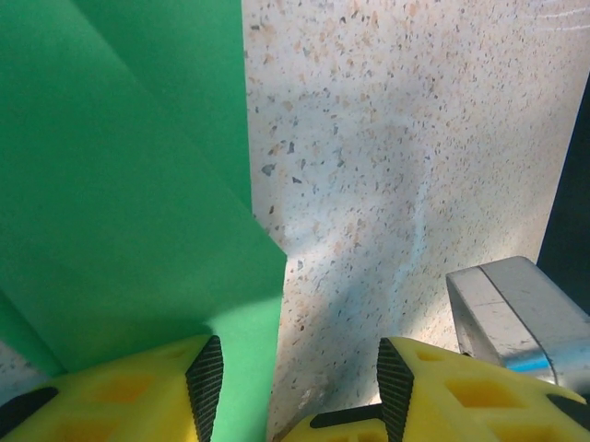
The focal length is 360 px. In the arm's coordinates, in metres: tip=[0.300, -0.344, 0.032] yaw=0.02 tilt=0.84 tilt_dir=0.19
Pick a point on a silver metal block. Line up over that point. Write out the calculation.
Silver metal block: pixel (516, 313)
Going straight down, the gripper lands at: (256, 324)
Error right in the image ≈ 0.035 m
Error up in the image ≈ 0.013 m
Image right, in the arm's axes = (cos(yaw), sin(yaw)) = (cos(0.02), sin(0.02)) = (1.000, 0.020)
Image up, in the arm's axes = (-sin(yaw), cos(yaw)) = (-0.020, 1.000)
Move = error right · image right + error up · image up = 0.035 · (1.000, 0.020) + 0.013 · (-0.020, 1.000) = (0.035, 0.014) m
Target = tip + move = (0.300, -0.344) + (0.035, 0.014) = (0.335, -0.330) m
Length of the move = √(0.035² + 0.014²) = 0.038 m
Lined up before moving (within 0.02 m)? 0.038 ≥ 0.02, so no
